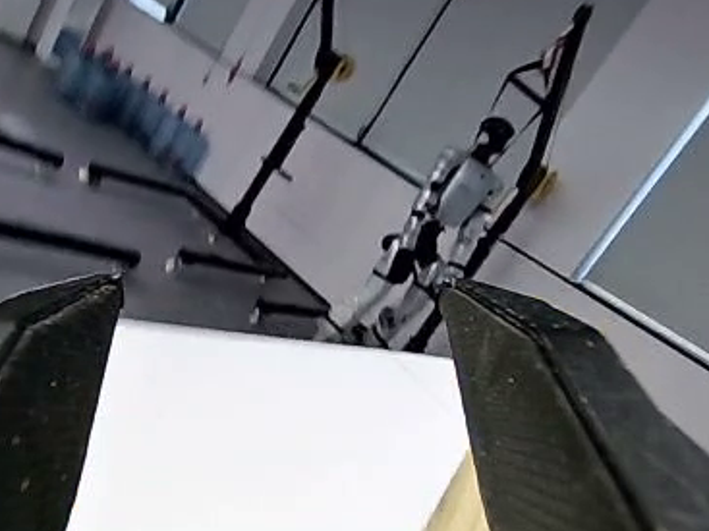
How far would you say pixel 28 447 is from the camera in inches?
2.67

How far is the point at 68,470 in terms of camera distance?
83 mm

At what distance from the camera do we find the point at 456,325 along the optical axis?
95mm

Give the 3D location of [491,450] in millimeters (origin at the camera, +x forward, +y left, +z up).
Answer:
(80, -18, -24)

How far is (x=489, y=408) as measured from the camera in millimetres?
81

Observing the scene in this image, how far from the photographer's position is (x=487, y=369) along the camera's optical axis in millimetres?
82

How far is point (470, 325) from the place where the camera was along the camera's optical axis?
9.1 centimetres

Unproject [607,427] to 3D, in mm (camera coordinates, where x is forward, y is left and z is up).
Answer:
(61, -24, -16)

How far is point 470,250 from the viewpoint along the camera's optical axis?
243.9cm

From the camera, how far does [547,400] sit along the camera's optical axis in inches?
2.66

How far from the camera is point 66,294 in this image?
7.9 centimetres
